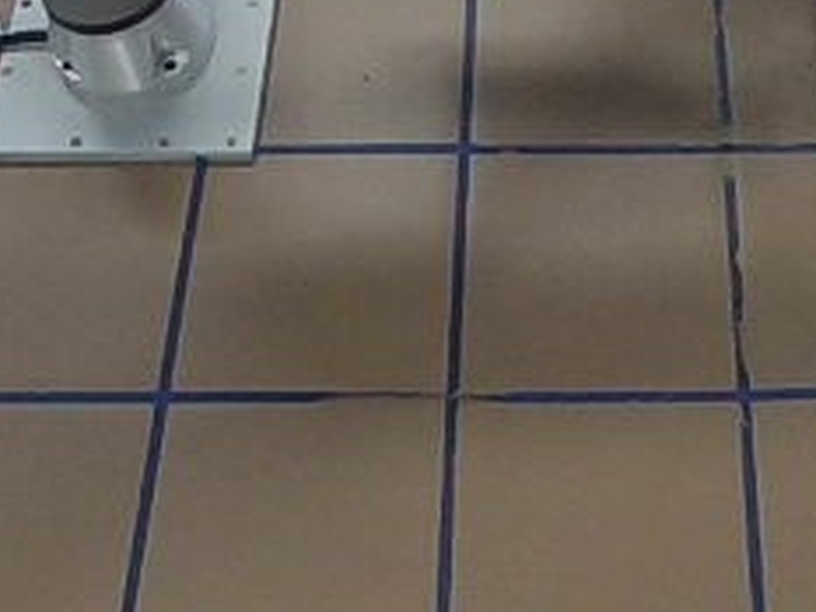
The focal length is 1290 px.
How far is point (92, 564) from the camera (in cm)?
99.8
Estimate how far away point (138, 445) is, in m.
1.042
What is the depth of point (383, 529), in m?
1.006
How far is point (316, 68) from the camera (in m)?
1.227
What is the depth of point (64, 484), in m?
1.027
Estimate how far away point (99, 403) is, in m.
1.060
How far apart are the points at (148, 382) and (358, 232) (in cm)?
21.5
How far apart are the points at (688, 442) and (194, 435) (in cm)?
40.0
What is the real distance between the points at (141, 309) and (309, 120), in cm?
22.9
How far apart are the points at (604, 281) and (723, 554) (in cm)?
25.2
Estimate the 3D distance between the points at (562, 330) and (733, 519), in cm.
21.1
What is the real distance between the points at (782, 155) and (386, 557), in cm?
49.3
